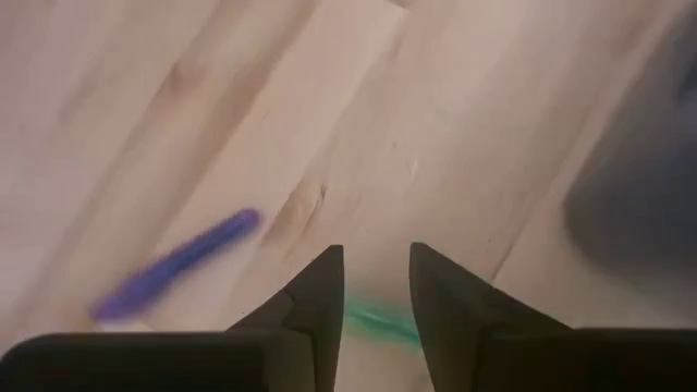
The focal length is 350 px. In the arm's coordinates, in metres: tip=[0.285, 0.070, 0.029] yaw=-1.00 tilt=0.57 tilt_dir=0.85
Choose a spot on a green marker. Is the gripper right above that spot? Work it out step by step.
Green marker: at (381, 321)
Where the gripper would land: (387, 260)
Gap right in the image ≈ -0.003 m
Gap up in the image ≈ -0.025 m
Image right, in the arm's axes = (cos(yaw), sin(yaw)) = (cos(-1.00), sin(-1.00)) = (0.540, -0.841)
Image up, in the arm's axes = (-sin(yaw), cos(yaw)) = (0.841, 0.540)
Move = gap right · image right + gap up · image up = -0.003 · (0.540, -0.841) + (-0.025) · (0.841, 0.540) = (-0.023, -0.011) m
Target = tip + move = (0.285, 0.070) + (-0.023, -0.011) = (0.262, 0.059) m
Distance to move = √((-0.023)² + (-0.011)²) = 0.025 m
Lined up (within 0.02 m)? 0.025 ≥ 0.02, so no
